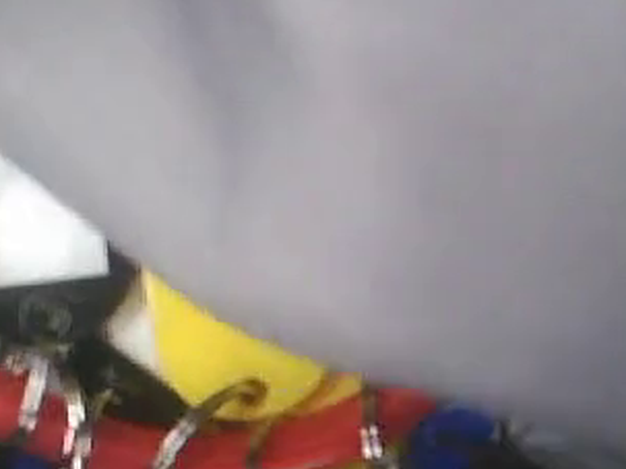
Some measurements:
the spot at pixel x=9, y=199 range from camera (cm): 10.7
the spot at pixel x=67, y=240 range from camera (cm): 10.8
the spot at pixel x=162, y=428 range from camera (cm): 11.0
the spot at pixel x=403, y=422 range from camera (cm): 11.1
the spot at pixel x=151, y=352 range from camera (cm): 11.0
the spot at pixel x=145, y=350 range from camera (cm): 11.1
